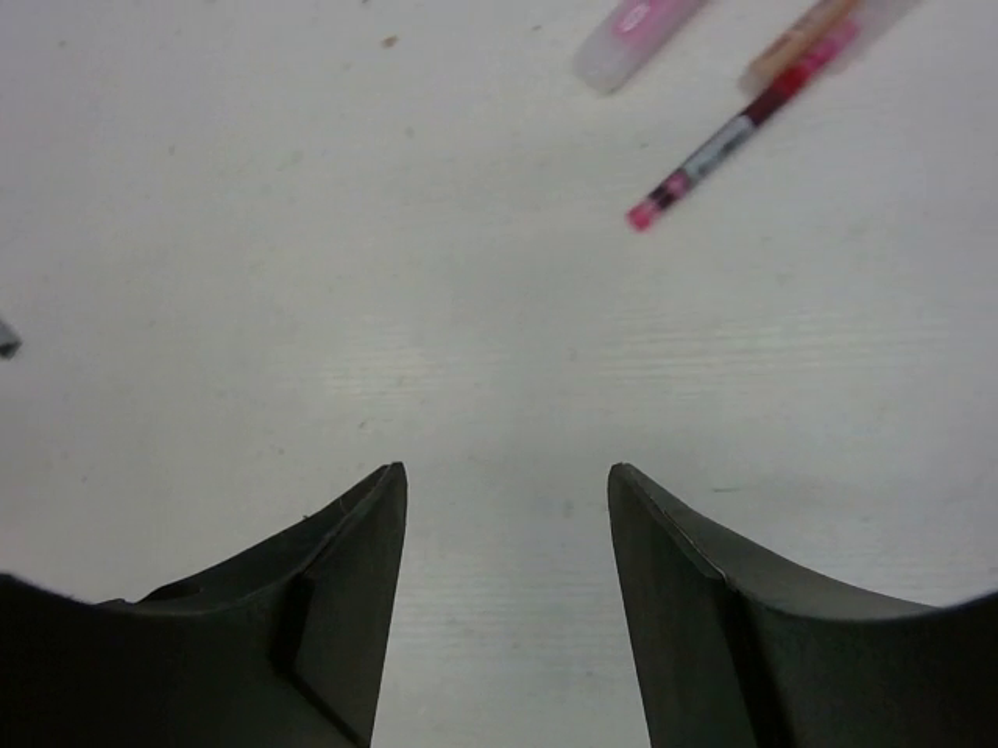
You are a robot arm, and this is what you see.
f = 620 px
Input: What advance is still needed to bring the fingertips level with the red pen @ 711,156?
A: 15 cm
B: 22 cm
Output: A: 15 cm
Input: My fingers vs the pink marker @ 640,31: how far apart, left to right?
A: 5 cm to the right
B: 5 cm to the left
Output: A: 5 cm to the right
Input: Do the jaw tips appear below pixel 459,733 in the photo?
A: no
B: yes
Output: A: no
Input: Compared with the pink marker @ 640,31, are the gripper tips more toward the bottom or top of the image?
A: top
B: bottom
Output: B: bottom
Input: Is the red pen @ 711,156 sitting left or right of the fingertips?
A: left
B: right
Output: B: right
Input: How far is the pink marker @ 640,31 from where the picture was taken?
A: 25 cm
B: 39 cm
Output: A: 25 cm
